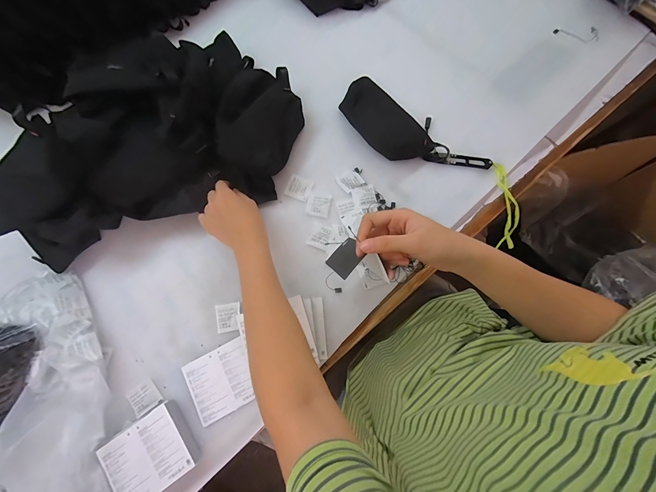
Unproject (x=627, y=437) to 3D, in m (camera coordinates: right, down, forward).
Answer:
(0.183, 0.117, 0.182)

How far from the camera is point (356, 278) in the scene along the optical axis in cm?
47.1

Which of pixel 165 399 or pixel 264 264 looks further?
pixel 165 399

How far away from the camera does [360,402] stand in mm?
426

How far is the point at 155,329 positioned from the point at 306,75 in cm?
61.0

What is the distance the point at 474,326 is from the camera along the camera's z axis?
0.409 m

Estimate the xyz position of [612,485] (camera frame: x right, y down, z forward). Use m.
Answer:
(0.163, 0.137, 0.171)

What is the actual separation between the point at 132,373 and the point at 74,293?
0.509 feet

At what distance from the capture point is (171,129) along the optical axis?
1.494ft

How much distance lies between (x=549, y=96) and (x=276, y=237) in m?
0.556

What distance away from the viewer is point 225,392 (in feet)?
1.428

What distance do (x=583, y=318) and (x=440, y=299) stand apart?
18.6 centimetres

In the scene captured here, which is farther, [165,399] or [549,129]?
[549,129]

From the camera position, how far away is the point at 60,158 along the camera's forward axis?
390 mm

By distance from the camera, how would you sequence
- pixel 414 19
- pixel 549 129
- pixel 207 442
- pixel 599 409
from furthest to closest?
1. pixel 414 19
2. pixel 549 129
3. pixel 207 442
4. pixel 599 409

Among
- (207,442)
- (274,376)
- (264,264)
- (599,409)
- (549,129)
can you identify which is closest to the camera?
(599,409)

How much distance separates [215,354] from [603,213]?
1183 millimetres

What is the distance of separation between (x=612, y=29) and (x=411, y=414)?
2.644 ft

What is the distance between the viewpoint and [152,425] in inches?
15.90

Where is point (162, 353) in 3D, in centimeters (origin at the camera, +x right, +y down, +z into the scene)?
(-25.2, 16.4, 45.6)

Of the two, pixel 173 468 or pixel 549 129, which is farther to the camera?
pixel 549 129

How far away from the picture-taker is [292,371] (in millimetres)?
290

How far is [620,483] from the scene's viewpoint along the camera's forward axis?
0.170m
